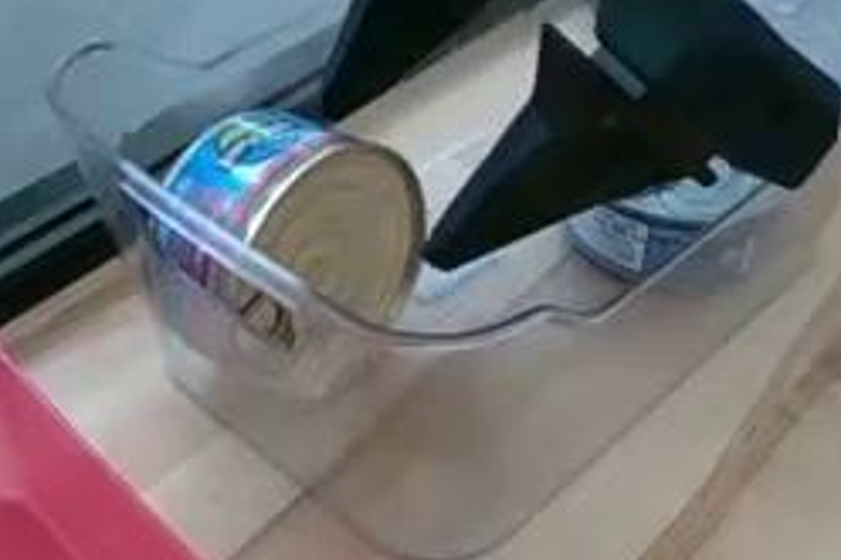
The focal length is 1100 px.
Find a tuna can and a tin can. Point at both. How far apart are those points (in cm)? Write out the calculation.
Tuna can: at (632, 232), depth ≈ 39.2 cm
Tin can: at (306, 191), depth ≈ 26.6 cm
Offset across the image ≈ 9.5 cm
Depth offset = 39.2 − 26.6 = 12.6 cm
Straight-line distance = √(offset across the image² + depth offset²) = √(9.5² + 12.6²) = 15.8 cm
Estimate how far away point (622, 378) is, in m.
0.382
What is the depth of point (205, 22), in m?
2.176
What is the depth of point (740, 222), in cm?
40.1
